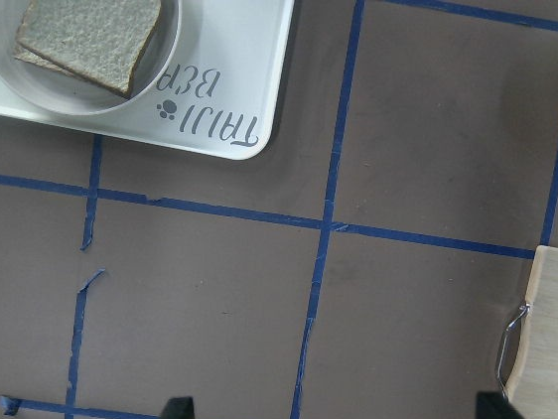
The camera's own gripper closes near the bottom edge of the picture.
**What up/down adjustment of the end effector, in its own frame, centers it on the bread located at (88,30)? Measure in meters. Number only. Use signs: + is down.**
-0.219

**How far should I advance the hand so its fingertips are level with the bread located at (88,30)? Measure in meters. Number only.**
0.289

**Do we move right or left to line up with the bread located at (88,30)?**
left

